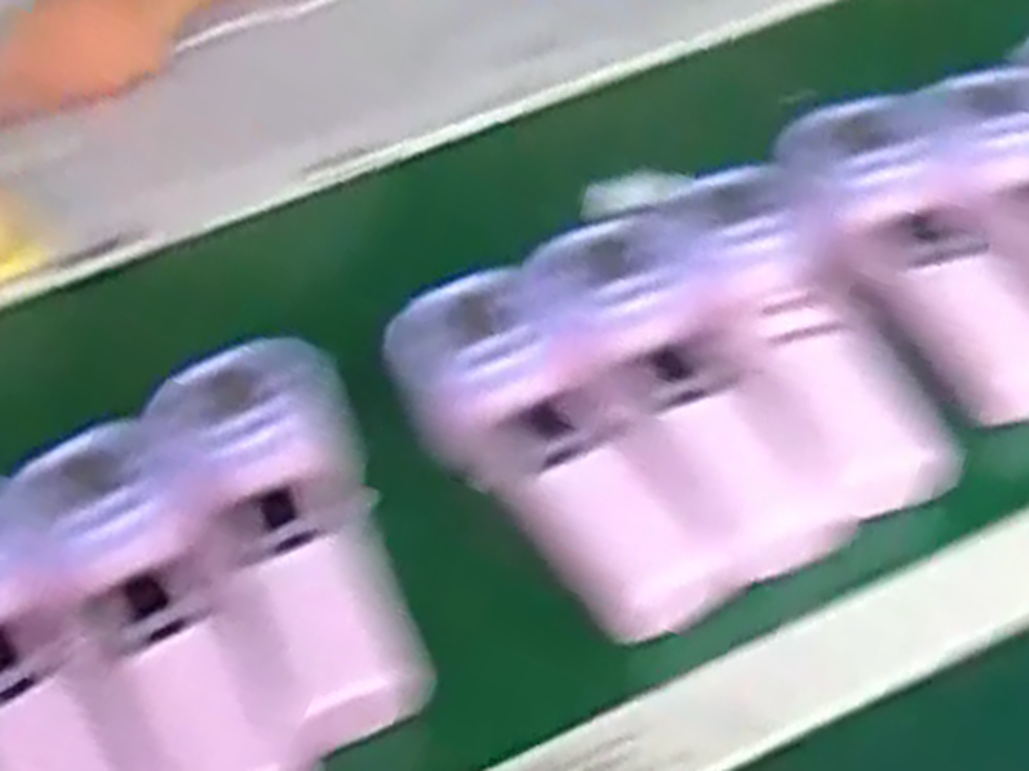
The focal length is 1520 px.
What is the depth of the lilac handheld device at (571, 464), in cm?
55.2
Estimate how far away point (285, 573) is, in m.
0.519
